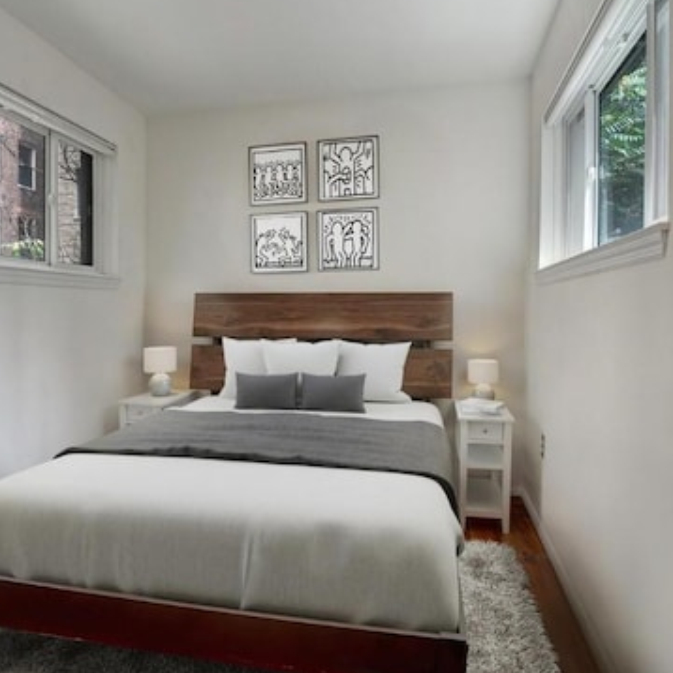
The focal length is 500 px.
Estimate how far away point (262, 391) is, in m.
2.926
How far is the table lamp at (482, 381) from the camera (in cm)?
307.2
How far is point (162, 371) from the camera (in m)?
3.496
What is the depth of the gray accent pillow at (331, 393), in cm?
285.9
